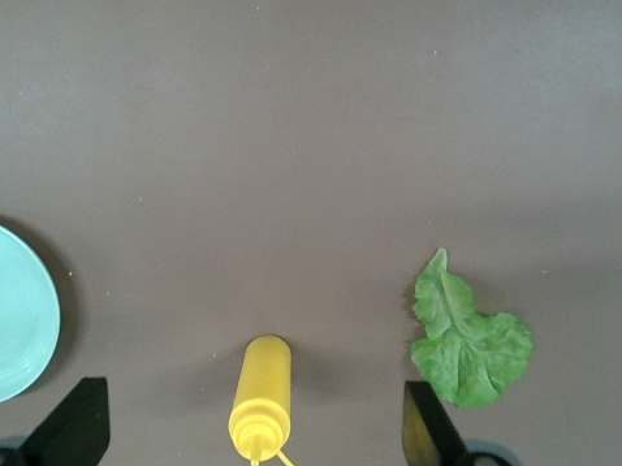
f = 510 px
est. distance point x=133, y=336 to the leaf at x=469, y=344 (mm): 341
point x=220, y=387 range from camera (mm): 530
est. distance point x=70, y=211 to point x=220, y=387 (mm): 235
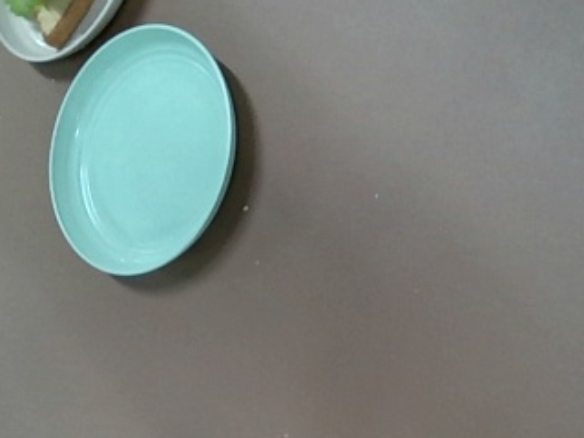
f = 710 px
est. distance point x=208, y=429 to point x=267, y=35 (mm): 298
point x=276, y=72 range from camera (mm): 531
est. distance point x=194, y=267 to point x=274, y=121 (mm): 127
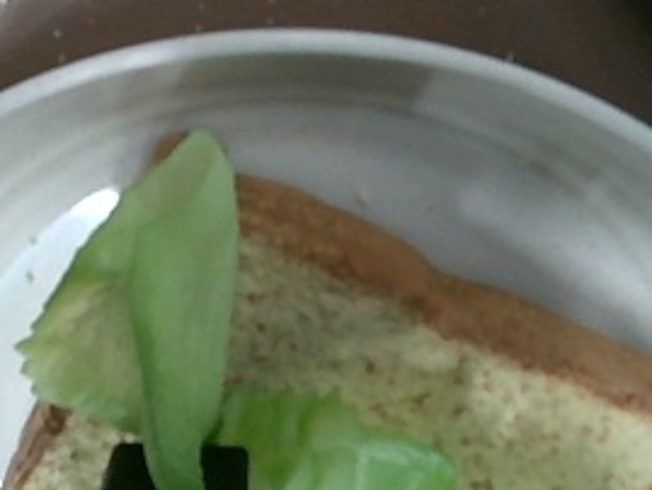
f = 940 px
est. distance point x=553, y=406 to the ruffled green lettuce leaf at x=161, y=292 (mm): 79
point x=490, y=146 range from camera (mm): 158
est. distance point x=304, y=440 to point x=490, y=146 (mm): 58
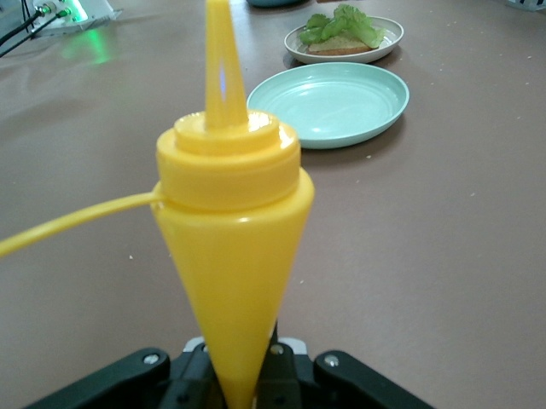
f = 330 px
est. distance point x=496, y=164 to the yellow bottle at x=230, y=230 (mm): 329
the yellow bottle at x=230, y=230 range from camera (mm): 85
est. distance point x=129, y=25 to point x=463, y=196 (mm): 961
